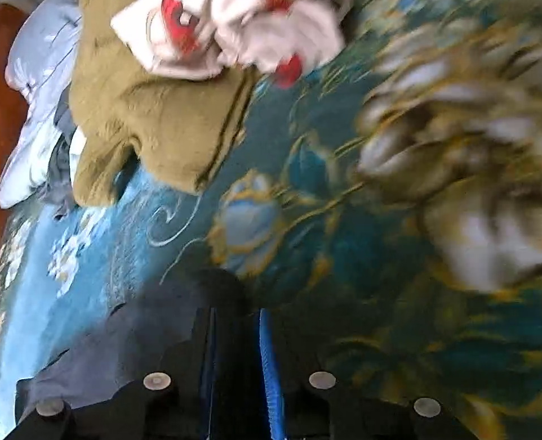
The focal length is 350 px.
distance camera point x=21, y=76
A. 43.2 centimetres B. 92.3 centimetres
B
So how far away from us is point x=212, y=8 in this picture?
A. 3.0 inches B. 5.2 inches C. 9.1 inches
C
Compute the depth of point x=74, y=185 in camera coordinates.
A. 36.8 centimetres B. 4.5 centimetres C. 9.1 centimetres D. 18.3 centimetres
A
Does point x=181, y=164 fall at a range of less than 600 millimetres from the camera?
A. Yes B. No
A
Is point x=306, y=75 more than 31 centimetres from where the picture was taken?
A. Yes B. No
B
